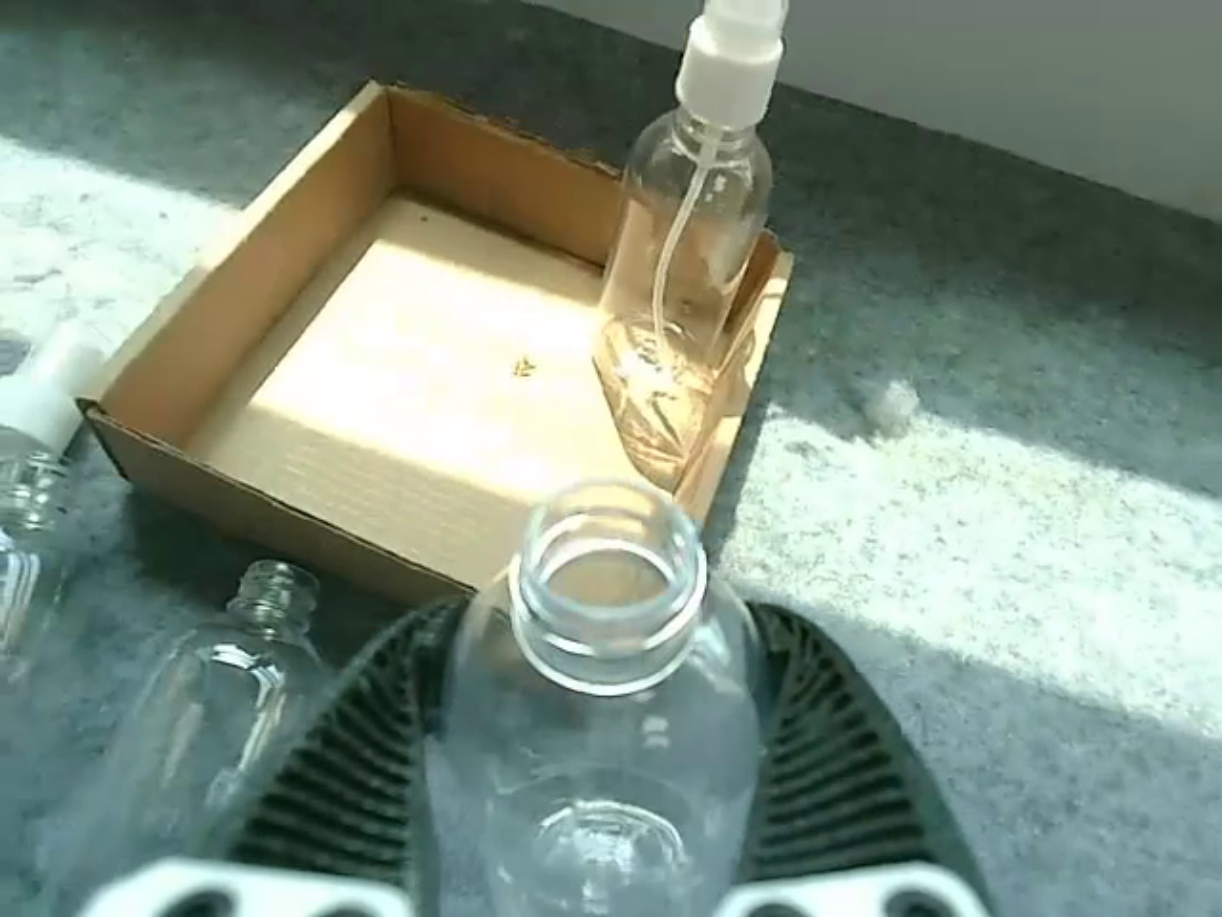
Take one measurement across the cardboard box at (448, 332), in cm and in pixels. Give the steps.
Actual size ≈ 16.2 cm
Edge pixels: (262, 542), (597, 165)
Size in pixels = √((597 − 262)² + (542 − 165)²) = 504 px
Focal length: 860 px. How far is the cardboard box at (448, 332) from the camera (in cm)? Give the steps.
Depth = focal length × actual size / size in pixels = 860 × 16.2 / 504 = 27.6 cm
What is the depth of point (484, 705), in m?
0.11
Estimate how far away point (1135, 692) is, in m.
0.27
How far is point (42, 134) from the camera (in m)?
0.30
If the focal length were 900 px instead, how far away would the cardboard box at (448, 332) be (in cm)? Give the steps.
Depth = focal length × actual size / size in pixels = 900 × 16.2 / 504 = 28.9 cm
